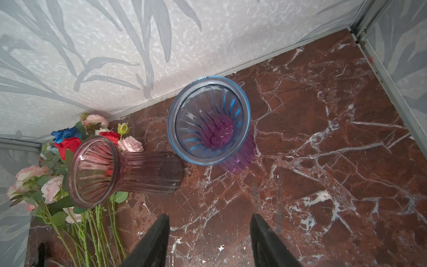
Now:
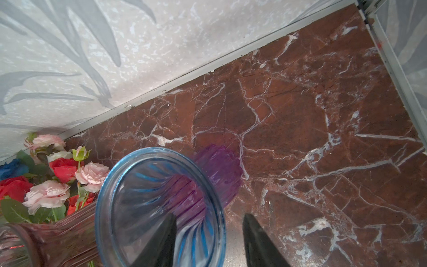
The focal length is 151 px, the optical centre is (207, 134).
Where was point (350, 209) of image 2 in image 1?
[349, 183]
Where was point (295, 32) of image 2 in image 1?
[301, 46]
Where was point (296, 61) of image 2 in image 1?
[302, 67]
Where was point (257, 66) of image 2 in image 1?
[270, 69]
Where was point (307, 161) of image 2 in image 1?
[310, 142]
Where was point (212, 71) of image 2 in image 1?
[235, 72]
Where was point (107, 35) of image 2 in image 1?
[168, 36]
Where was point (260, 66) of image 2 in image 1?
[273, 70]
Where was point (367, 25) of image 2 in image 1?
[359, 44]
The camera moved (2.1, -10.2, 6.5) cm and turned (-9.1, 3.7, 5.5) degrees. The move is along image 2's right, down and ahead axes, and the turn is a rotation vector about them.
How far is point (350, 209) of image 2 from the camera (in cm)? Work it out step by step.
Match in image 1: (349, 183)
Lens distortion: small, but non-square pixels can throw off triangulation
Estimated depth ≈ 25.2 cm
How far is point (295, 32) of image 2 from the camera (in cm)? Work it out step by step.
Match in image 1: (301, 46)
Lens distortion: small, but non-square pixels can throw off triangulation
Estimated depth ≈ 29.1 cm
